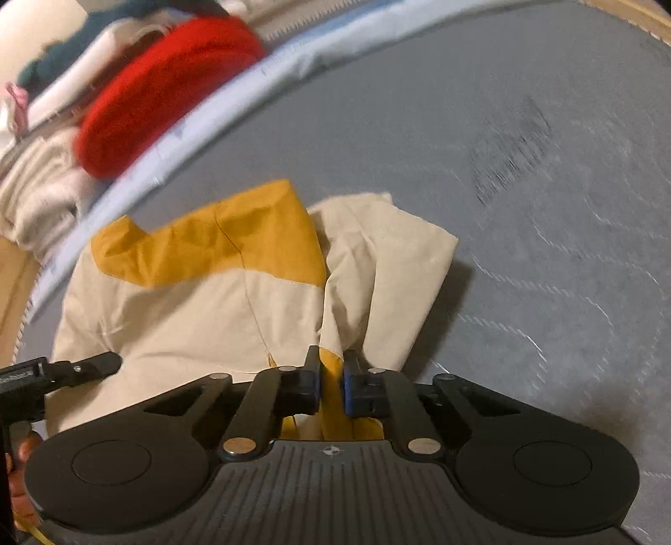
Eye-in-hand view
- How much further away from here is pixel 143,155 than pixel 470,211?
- It's 45.6 centimeters farther away.
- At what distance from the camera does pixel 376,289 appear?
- That's 15.7 centimeters.
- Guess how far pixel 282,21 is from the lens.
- 85.8 centimeters from the camera.
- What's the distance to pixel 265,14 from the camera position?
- Pixel 265,14 sits about 82.3 centimeters away.
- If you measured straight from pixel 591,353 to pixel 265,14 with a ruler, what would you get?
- Around 129.7 centimeters, point to point.
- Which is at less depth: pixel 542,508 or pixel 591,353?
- Pixel 542,508 is nearer the lens.
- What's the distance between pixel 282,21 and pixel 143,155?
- It's about 72.5 centimeters.
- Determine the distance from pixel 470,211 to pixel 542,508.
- I'd say 22.1 centimeters.
